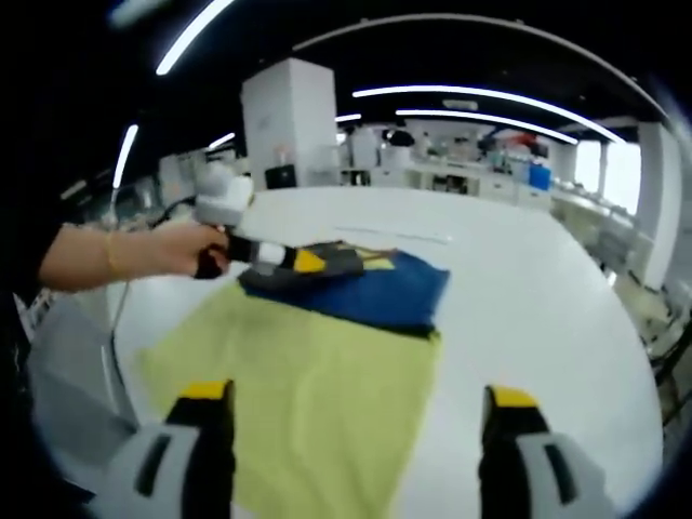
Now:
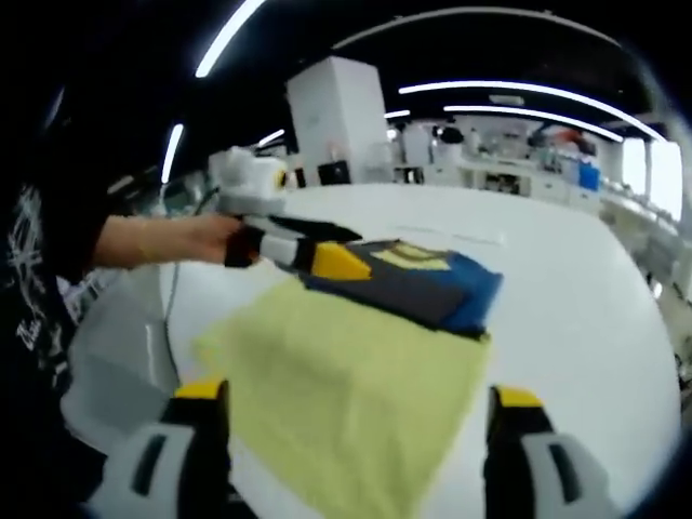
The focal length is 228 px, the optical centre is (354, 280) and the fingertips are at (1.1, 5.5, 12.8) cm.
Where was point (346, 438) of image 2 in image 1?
[299, 448]
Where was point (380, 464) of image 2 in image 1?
[339, 473]
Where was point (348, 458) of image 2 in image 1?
[305, 470]
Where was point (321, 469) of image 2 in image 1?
[278, 483]
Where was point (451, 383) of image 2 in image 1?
[402, 384]
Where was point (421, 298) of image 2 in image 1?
[365, 299]
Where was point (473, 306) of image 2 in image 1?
[420, 304]
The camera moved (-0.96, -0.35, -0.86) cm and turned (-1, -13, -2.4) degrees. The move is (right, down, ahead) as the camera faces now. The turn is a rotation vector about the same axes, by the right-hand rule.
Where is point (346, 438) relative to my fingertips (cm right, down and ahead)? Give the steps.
In image 1: (299, 448)
Lens distortion: too large to triangulate
Depth by eye ≈ 16.3 cm
Right of the camera ≈ -0.7 cm
Down from the camera ≈ 13.7 cm
Offset = (right, down, depth) − fingertips = (-0.7, 13.7, 16.3) − (1.1, 5.5, 12.8) = (-1.8, 8.2, 3.5) cm
Between the fingers? no
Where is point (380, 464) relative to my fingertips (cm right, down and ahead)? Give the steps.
In image 1: (339, 473)
Lens distortion: too large to triangulate
Depth by eye ≈ 13.8 cm
Right of the camera ≈ 2.1 cm
Down from the camera ≈ 14.8 cm
Offset = (right, down, depth) − fingertips = (2.1, 14.8, 13.8) − (1.1, 5.5, 12.8) = (1.0, 9.3, 1.0) cm
Between the fingers? no
